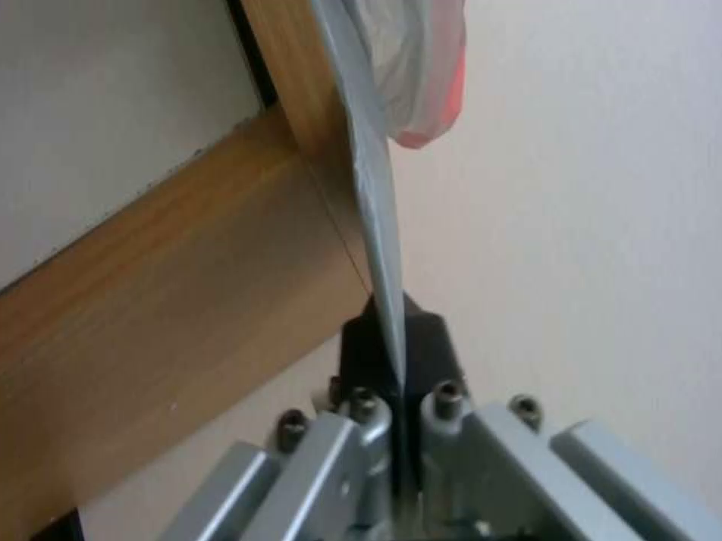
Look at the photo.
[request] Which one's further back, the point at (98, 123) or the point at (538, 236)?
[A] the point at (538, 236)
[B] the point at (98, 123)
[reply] [A]
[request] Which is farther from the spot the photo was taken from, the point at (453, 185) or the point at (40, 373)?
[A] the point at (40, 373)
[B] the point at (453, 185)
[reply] [B]
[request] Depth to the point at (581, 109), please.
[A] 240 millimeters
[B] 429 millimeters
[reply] [B]
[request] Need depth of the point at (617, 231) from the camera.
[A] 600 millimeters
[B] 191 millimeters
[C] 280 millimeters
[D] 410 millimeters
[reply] [D]
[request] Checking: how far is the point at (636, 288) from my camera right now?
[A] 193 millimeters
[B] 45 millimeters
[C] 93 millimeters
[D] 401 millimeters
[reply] [D]
